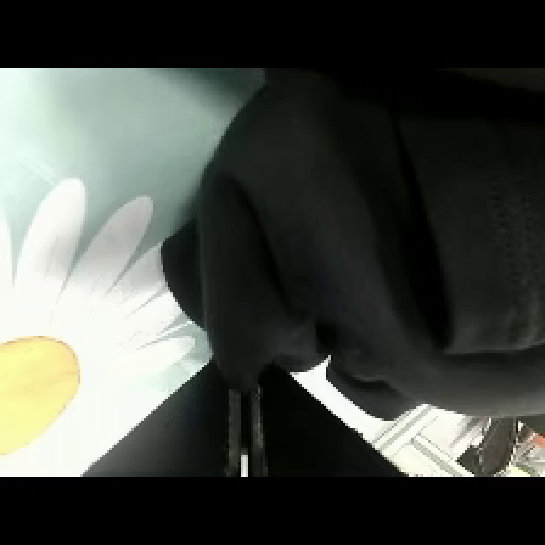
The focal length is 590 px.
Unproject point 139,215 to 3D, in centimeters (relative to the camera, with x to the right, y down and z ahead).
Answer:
(-3.1, -1.8, 15.6)

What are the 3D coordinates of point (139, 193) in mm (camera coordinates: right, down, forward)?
(-30, -23, 153)

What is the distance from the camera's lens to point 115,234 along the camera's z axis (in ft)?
0.506

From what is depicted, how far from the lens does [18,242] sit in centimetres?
13.6

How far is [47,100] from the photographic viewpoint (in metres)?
0.124

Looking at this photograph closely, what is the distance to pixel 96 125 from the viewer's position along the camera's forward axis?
136 millimetres

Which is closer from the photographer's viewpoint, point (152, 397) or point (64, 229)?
point (64, 229)

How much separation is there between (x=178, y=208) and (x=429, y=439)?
0.378 m

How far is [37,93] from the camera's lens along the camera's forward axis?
0.398 ft

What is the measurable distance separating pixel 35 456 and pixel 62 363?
3.3 cm

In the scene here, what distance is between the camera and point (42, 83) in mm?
121

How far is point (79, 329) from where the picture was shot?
161mm

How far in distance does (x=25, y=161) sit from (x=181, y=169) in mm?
44

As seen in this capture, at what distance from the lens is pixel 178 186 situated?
16.1 centimetres

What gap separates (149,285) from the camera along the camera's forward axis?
0.171 metres

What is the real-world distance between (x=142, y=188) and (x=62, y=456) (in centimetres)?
8.8

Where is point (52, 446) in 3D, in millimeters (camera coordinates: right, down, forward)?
(-60, 49, 175)

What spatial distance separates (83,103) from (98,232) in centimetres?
3.3

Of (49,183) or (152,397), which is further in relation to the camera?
(152,397)
